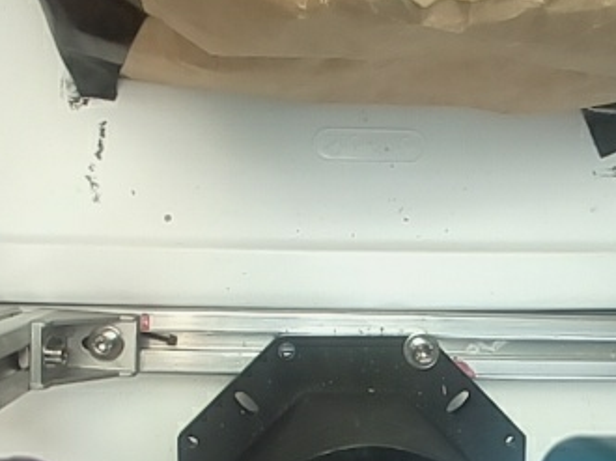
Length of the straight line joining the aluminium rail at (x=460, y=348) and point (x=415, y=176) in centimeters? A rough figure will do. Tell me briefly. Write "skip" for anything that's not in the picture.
The aluminium rail at (x=460, y=348) and point (x=415, y=176) are 8 cm apart.

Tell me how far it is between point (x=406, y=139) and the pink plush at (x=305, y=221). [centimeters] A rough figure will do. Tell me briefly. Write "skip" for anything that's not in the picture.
skip

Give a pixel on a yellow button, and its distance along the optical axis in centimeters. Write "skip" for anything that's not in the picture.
skip

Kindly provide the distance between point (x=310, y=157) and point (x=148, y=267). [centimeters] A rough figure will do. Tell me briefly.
The Euclidean distance from point (x=310, y=157) to point (x=148, y=267) measures 9 cm.

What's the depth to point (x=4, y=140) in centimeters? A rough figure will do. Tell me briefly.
Seen from the camera, point (x=4, y=140) lies at a depth of 29 cm.

